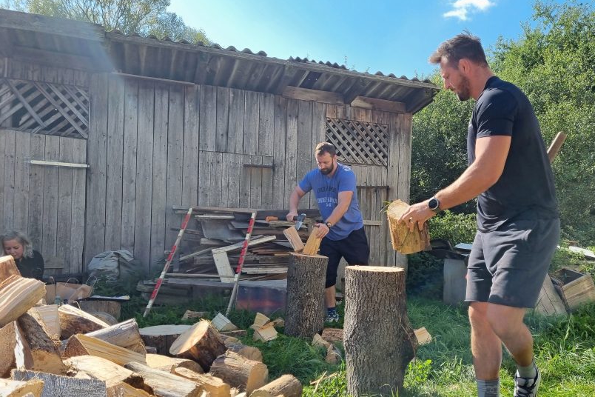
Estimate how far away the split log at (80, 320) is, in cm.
323.0
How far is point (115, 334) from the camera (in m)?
2.945
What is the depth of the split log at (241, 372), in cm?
304.1
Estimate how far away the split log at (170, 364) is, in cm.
311.1
